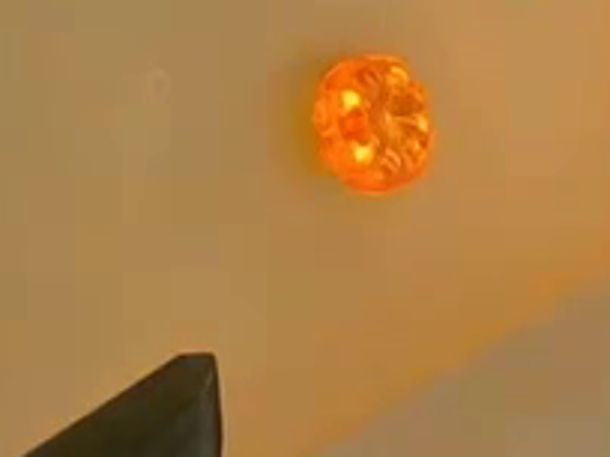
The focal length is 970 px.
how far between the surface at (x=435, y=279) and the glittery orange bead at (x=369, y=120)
4.2 cm.

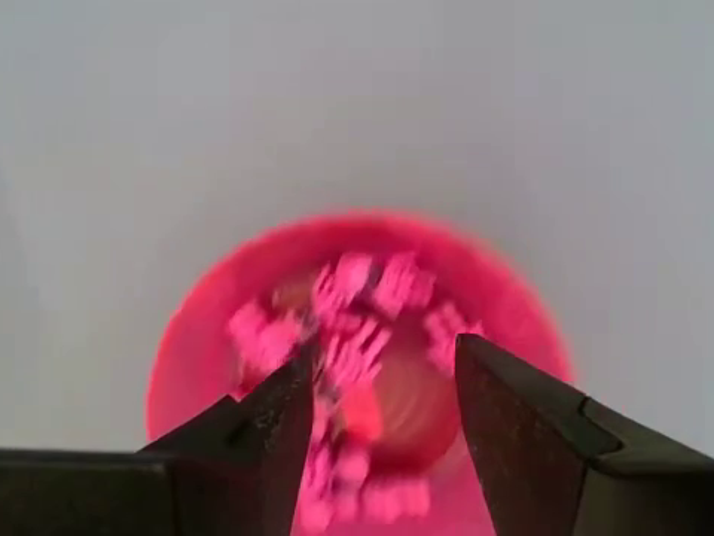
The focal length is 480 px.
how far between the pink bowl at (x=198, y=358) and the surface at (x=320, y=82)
10.2 cm.

